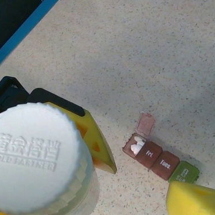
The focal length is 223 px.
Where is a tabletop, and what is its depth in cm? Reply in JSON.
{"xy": [211, 57], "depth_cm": 40.2}
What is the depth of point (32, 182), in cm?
7.3
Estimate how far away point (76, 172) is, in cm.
7.5
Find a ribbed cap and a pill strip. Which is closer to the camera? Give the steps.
Ribbed cap: at (33, 162), depth ~ 7.6 cm
Pill strip: at (160, 162), depth ~ 33.7 cm
Depths: 7.6 < 33.7
Answer: ribbed cap
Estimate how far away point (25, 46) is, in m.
0.663
